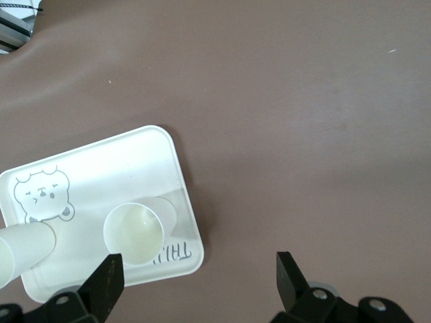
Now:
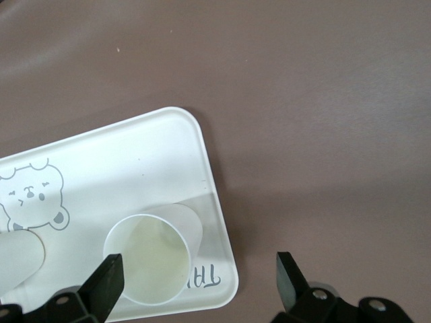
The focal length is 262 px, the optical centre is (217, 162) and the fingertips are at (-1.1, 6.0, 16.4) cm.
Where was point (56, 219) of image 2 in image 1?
[64, 212]
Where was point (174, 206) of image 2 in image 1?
[155, 199]
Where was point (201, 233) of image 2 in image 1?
[175, 219]
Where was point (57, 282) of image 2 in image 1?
[66, 261]
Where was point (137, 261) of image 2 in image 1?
[127, 238]
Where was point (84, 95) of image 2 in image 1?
[84, 116]
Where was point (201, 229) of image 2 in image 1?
[175, 216]
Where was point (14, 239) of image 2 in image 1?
[30, 230]
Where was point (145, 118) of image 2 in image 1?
[131, 134]
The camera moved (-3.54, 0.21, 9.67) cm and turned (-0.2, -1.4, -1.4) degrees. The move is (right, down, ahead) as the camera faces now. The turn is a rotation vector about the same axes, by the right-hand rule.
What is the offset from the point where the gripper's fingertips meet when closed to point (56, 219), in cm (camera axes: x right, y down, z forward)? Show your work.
Same point in image 1: (64, 212)
Lens distortion: small
Without the rotation = (64, 212) rotated by (0.2, 1.4, 1.4) degrees = (71, 207)
Parallax in x = 71 - 56 = 15 px
Pixels from centre = 71 - 217 = -146 px
Depth = (focal length * move right - pixels from centre * move ahead) / parallax = (262 * (-3.54) - (-146) * 9.67) / 15 = (-927.48 - (-1411.82)) / 15 = 484.34 / 15 = 32.3 cm
Right of the camera: about -20.1 cm
Down from the camera: about 7.0 cm
From the fingertips = (right, down, depth) - fingertips = (-20.1, 7.0, 32.3) - (-1.1, 6.0, 16.4) = (-19.0, 1.0, 15.9) cm
Between the fingers? no
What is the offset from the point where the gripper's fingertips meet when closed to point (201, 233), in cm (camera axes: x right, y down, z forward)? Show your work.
Same point in image 1: (175, 219)
Lens distortion: small
Without the rotation = (175, 219) rotated by (0.2, 1.4, 1.4) degrees = (180, 217)
Parallax in x = 180 - 201 = -21 px
Pixels from centre = 180 - 217 = -37 px
Depth = (focal length * move right - pixels from centre * move ahead) / parallax = (262 * (-3.54) - (-37) * 9.67) / (-21) = (-927.48 - (-357.79)) / (-21) = -569.69 / (-21) = 27.1 cm
Right of the camera = (x - centre x) * depth / focal length = (201 - 217) * 27.1 / 262 = -1.7 cm
Down from the camera = (y - centre y) * depth / focal length = (233 - 162) * 27.1 / 262 = 7.3 cm
From the fingertips = (right, down, depth) - fingertips = (-1.7, 7.3, 27.1) - (-1.1, 6.0, 16.4) = (-0.6, 1.3, 10.7) cm
Between the fingers? no
